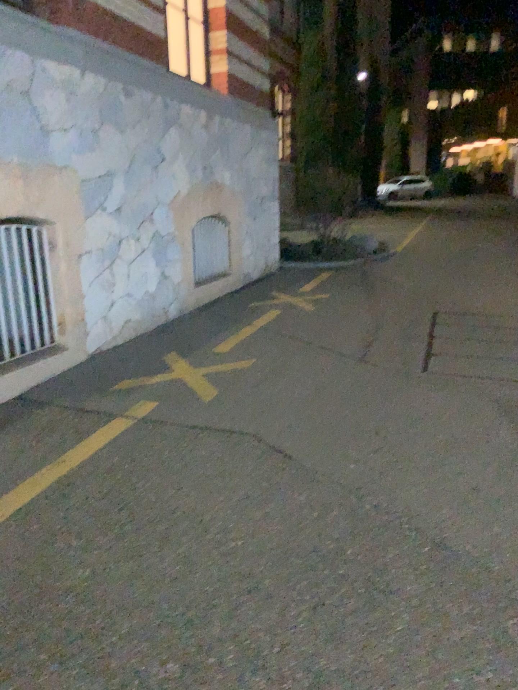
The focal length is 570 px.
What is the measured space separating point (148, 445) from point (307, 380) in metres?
1.46

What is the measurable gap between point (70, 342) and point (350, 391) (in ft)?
7.59

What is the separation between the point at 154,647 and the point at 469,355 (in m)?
3.65

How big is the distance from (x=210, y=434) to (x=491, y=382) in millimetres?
2157

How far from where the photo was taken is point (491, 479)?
288cm

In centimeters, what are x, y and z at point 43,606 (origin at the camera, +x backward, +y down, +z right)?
(-206, 98, -78)

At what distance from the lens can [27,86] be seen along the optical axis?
12.9ft

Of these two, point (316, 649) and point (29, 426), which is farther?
point (29, 426)

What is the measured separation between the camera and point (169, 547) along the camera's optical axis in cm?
240

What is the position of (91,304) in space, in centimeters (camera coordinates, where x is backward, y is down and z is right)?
(-489, -28, -143)

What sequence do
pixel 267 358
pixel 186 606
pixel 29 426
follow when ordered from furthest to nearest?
1. pixel 267 358
2. pixel 29 426
3. pixel 186 606

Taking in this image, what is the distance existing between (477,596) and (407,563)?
29 centimetres

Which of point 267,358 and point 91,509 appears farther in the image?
point 267,358

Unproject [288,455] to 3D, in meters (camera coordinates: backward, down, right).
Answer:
(-3.20, 0.66, 0.17)

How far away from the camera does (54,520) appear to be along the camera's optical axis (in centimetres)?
258

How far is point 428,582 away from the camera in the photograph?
7.17ft

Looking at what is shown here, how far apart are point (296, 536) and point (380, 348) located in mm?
2774

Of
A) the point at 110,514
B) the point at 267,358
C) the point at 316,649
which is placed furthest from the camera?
the point at 267,358

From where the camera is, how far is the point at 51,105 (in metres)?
4.20

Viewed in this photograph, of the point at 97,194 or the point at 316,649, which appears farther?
the point at 97,194

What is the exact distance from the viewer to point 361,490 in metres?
2.83

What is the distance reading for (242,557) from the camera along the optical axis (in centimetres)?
234

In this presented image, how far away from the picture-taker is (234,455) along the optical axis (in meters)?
3.21
